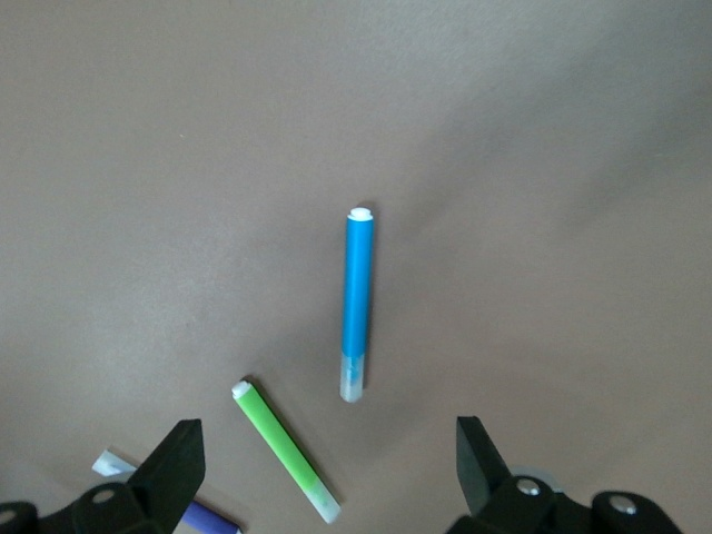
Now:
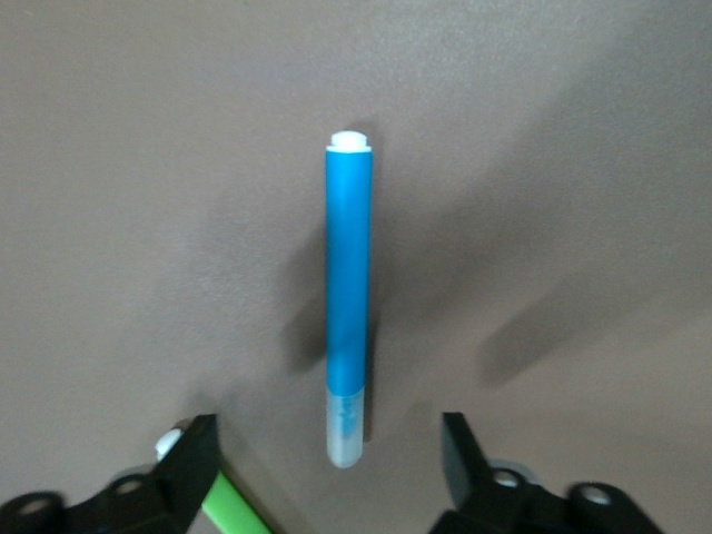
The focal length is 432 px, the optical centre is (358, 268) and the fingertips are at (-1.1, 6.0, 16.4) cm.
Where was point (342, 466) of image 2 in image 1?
[349, 401]
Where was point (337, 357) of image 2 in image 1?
[349, 335]
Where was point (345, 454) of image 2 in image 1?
[352, 394]
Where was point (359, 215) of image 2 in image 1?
[365, 256]
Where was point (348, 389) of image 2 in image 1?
[355, 353]
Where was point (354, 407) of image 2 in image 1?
[358, 364]
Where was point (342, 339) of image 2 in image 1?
[352, 324]
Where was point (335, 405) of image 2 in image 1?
[346, 362]
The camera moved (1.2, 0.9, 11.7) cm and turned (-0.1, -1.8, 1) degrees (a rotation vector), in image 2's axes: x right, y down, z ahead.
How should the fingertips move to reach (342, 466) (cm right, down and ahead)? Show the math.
Match in image 1: (349, 401)
Lens distortion: small
Corrected for the turn = (349, 401) rotated by (0.1, 1.8, -1) degrees = (365, 400)
Parallax in y = 400 - 466 = -66 px
Pixels from centre = 400 - 268 = 132 px
Depth = (focal length * move down - pixels from centre * move ahead) / parallax = (432 * 0.9 - 132 * 11.7) / (-66) = (388.8 - 1544.4) / (-66) = -1155.6 / (-66) = 17.5 cm
Right of the camera = (x - centre x) * depth / focal length = (342 - 358) * 17.5 / 432 = -0.6 cm
Down from the camera = (y - centre y) * depth / focal length = (466 - 268) * 17.5 / 432 = 8.0 cm
Offset = (right, down, depth) - fingertips = (-0.6, 8.0, 17.5) - (-1.1, 6.0, 16.4) = (0.5, 2.0, 1.1) cm
Is that point where the fingertips would close? no
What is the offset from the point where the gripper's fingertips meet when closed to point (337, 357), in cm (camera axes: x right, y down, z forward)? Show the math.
Match in image 1: (349, 335)
Lens distortion: small
Corrected for the turn = (349, 335) rotated by (0.1, 1.8, -1) degrees = (364, 334)
Parallax in x = 364 - 337 = 27 px
Pixels from centre = 364 - 358 = 6 px
Depth = (focal length * move right - pixels from centre * move ahead) / parallax = (432 * 1.2 - 6 * 11.7) / 27 = (518.4 - 70.2) / 27 = 448.2 / 27 = 16.6 cm
Right of the camera = (x - centre x) * depth / focal length = (337 - 358) * 16.6 / 432 = -0.8 cm
Down from the camera = (y - centre y) * depth / focal length = (357 - 268) * 16.6 / 432 = 3.4 cm
Offset = (right, down, depth) - fingertips = (-0.8, 3.4, 16.6) - (-1.1, 6.0, 16.4) = (0.3, -2.6, 0.2) cm
Is that point where the fingertips would close? no
